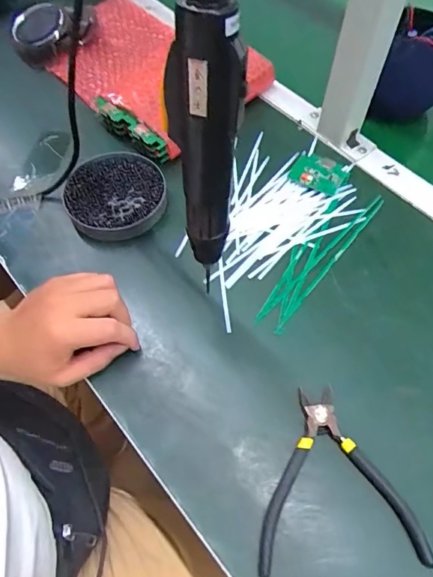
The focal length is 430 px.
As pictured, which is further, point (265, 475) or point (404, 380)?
point (404, 380)

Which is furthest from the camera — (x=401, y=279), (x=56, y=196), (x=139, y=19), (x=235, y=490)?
(x=139, y=19)

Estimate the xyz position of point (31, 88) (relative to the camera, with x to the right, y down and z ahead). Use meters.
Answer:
(-0.299, -0.322, 0.687)

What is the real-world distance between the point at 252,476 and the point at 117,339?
0.530ft

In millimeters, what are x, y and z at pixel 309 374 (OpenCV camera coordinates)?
(86, 80, 400)

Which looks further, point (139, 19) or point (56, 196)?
point (139, 19)

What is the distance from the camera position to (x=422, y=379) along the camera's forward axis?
0.398 meters

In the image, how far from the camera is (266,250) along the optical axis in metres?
0.460

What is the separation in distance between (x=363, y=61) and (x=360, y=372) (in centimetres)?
32.0

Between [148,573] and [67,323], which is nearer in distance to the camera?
[67,323]

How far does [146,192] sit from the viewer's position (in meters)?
0.490

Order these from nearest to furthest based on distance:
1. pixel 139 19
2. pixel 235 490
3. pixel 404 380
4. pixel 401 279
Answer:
pixel 235 490
pixel 404 380
pixel 401 279
pixel 139 19

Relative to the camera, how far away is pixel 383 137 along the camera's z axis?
60.0cm

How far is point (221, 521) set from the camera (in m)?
0.335

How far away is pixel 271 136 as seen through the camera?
0.557 meters

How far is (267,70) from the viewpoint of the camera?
57.2 cm

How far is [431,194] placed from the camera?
1.648 ft

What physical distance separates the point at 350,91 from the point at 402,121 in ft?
0.472

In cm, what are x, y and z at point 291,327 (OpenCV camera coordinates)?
(7.3, 3.8, 42.1)

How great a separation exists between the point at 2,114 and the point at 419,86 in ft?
2.282

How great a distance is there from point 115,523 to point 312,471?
10.99 inches

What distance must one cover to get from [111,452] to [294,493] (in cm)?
31.2

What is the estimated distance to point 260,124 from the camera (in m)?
0.558
